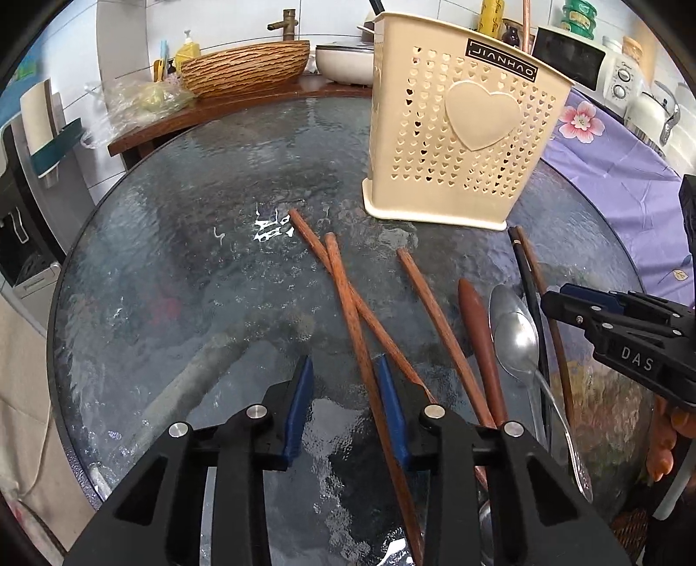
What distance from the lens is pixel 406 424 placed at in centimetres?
7.3

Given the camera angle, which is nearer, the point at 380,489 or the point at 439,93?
the point at 380,489

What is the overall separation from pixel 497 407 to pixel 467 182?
0.16 metres

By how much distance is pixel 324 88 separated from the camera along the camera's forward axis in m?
0.55

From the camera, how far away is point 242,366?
0.427 ft

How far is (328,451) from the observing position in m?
0.11

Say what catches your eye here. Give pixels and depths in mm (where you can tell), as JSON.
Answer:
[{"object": "woven basket", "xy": [244, 65]}, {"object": "microwave", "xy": [573, 57]}, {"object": "cream perforated utensil holder", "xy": [460, 130], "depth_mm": 140}, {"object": "brown wooden handle", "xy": [478, 340], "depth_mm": 134}, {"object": "white pot", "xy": [343, 60]}, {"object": "round glass table", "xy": [195, 243]}]

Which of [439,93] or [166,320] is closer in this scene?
[439,93]

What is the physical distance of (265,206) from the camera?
0.695 feet

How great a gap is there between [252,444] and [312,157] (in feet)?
0.94

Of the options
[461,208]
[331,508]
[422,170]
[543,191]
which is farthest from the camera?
[543,191]

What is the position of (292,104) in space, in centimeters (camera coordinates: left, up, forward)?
(11.2, 38.1, 43.5)

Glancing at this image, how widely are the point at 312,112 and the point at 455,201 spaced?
0.36 metres

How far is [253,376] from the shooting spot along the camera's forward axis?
0.13 meters

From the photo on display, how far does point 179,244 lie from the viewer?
18.1 cm

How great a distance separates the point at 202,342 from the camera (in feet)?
0.45

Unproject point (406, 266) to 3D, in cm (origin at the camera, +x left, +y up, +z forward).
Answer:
(-3.8, 1.7, 16.9)

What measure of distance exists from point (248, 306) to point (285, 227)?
7.3 centimetres
